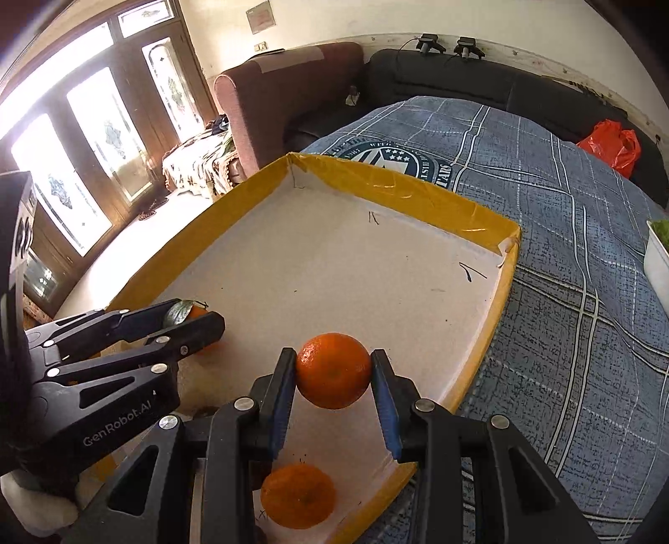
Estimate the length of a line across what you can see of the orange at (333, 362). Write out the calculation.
Physical span ≈ 3.3 cm
Endpoints: (333, 332), (333, 409)
Span in the image = 409 - 332 = 77 px
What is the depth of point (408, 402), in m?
0.078
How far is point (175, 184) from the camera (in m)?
1.967
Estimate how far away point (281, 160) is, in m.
0.231
